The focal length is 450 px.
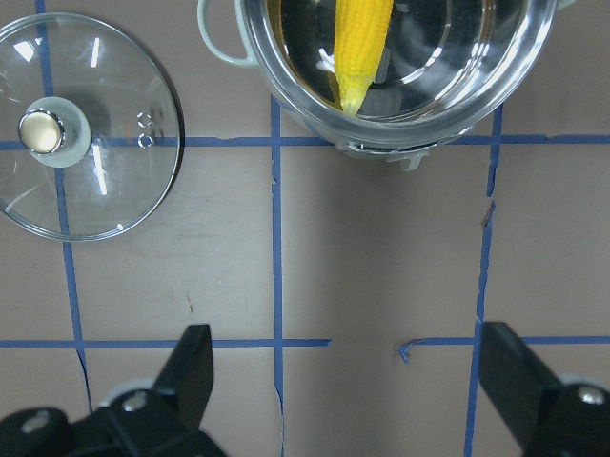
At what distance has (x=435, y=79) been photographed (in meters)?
0.41

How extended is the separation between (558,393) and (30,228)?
1.754ft

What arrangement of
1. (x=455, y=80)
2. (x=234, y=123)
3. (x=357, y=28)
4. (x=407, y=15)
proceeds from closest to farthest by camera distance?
(x=357, y=28) → (x=455, y=80) → (x=407, y=15) → (x=234, y=123)

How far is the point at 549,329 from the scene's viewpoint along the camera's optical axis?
1.710ft

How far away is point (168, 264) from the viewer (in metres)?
0.50

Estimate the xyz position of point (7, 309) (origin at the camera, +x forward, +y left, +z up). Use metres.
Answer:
(0.512, 0.352, -0.096)

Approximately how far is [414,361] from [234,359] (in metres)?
0.21

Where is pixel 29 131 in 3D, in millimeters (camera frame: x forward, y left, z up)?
(407, 260, 87)

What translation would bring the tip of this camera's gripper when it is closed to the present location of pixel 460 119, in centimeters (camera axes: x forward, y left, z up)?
(17.8, -10.1, 12.0)

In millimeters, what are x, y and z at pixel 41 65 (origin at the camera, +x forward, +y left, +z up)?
(457, 279, 167)

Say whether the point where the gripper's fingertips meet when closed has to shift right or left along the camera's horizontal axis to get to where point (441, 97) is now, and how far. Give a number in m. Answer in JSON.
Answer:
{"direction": "right", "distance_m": 0.103}

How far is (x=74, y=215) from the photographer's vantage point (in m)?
0.49

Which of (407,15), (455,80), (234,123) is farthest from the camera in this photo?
(234,123)

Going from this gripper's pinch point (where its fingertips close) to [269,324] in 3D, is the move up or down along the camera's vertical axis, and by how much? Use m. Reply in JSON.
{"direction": "down", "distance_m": 0.074}

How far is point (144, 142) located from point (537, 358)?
17.51 inches

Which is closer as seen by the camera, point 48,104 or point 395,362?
point 48,104

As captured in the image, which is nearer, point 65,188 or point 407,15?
point 407,15

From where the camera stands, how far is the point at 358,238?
0.50 m

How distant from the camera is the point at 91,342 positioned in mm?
521

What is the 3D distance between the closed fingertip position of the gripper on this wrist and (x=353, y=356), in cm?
38.6

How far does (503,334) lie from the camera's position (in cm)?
13.2

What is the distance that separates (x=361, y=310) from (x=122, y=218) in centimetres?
28.7

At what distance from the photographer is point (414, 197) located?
0.49 meters

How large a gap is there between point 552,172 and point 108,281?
0.51 m

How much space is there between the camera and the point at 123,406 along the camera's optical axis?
3.81 inches

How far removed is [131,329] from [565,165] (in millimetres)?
521

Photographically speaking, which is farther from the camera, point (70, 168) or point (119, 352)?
point (119, 352)
